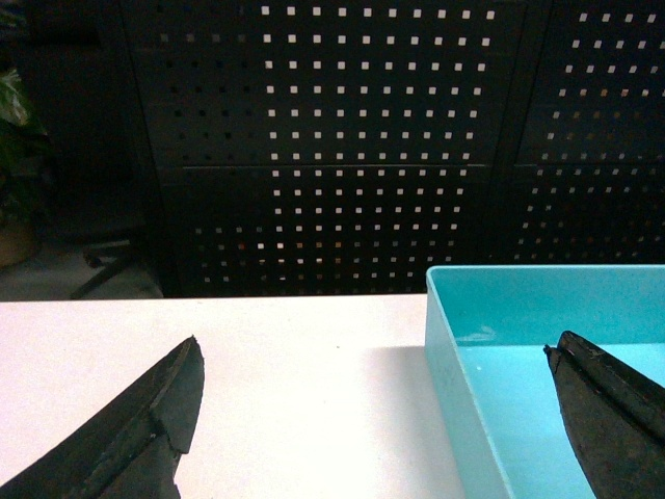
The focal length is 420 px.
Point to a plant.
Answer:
[16, 134]

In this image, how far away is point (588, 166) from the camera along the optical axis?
2.565 feet

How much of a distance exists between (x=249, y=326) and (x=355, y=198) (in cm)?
36.9

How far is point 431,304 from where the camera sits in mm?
382

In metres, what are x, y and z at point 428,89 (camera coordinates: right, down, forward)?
(0.140, -0.276, 0.680)

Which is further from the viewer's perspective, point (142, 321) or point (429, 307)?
point (142, 321)

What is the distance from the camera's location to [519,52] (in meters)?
0.660

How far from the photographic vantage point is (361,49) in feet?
2.097

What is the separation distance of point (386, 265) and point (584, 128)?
0.434m

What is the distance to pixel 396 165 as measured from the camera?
74.5 centimetres

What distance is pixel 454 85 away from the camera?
2.229 ft

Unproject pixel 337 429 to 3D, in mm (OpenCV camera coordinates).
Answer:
(-4, 152, 372)

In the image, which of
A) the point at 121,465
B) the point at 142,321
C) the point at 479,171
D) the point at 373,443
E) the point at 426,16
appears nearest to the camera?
the point at 121,465

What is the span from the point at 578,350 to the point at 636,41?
80.4 centimetres

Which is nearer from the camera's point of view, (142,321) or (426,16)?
(142,321)

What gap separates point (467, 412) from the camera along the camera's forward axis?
29.0cm

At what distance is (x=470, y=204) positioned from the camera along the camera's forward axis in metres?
0.798

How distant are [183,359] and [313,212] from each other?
69.9 centimetres
